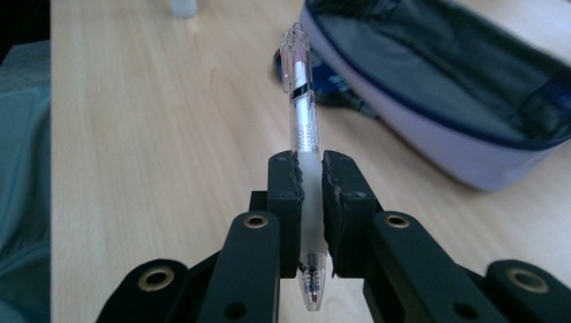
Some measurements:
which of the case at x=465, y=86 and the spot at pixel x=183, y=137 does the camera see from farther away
case at x=465, y=86
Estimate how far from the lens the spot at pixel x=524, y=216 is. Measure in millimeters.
186
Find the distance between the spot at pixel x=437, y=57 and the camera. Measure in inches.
10.2
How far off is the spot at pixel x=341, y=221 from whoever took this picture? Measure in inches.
3.0
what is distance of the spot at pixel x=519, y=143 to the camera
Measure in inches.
6.2
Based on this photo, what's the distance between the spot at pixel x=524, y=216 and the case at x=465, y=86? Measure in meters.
0.114
